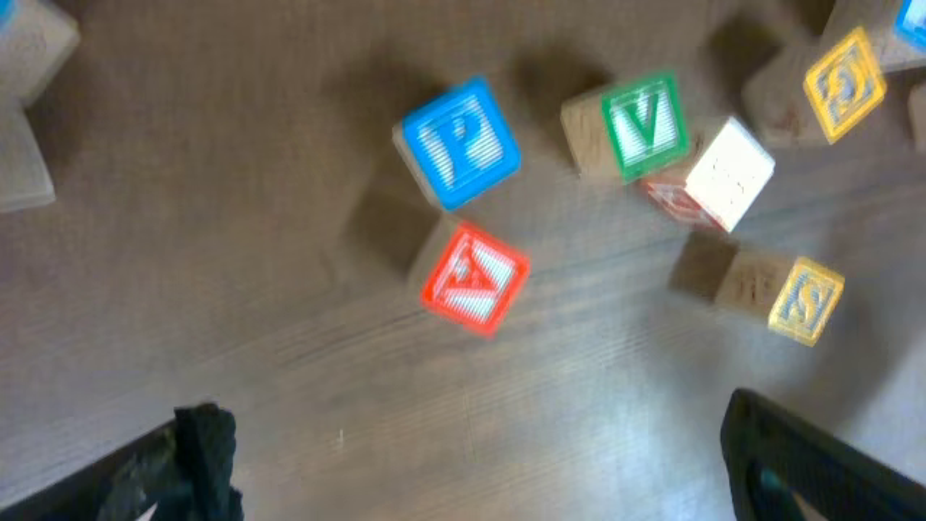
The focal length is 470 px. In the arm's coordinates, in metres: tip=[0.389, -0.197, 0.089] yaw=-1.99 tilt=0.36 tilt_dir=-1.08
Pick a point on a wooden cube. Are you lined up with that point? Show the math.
Wooden cube: pixel (468, 277)
Where the gripper would land: (406, 303)
Gap right in the picture ≈ 0.018 m
Gap up in the picture ≈ 0.016 m
Picture right, in the arm's axes = (cos(yaw), sin(yaw)) = (cos(-1.99), sin(-1.99)) = (-0.407, -0.913)
Picture up, in the arm's axes = (-sin(yaw), cos(yaw)) = (0.913, -0.407)
Move = gap right × picture right + gap up × picture up = 0.018 × (-0.407, -0.913) + 0.016 × (0.913, -0.407) = (0.007, -0.023) m
Target = tip + move = (0.389, -0.197) + (0.007, -0.023) = (0.396, -0.220) m
Length of the move = √(0.007² + (-0.023)²) = 0.024 m
Lined up (within 0.02 m)? 0.024 ≥ 0.02, so no
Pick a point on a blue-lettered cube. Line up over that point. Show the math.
Blue-lettered cube: pixel (455, 139)
Where the gripper would land: (406, 303)
Gap right in the picture ≈ 0.013 m
Gap up in the picture ≈ 0.062 m
Picture right, in the arm's axes = (cos(yaw), sin(yaw)) = (cos(-1.99), sin(-1.99)) = (-0.407, -0.913)
Picture up, in the arm's axes = (-sin(yaw), cos(yaw)) = (0.913, -0.407)
Move = gap right × picture right + gap up × picture up = 0.013 × (-0.407, -0.913) + 0.062 × (0.913, -0.407) = (0.051, -0.037) m
Target = tip + move = (0.389, -0.197) + (0.051, -0.037) = (0.440, -0.234) m
Length of the move = √(0.051² + (-0.037)²) = 0.063 m
Lined up before moving (within 0.02 m)? 0.063 ≥ 0.02, so no
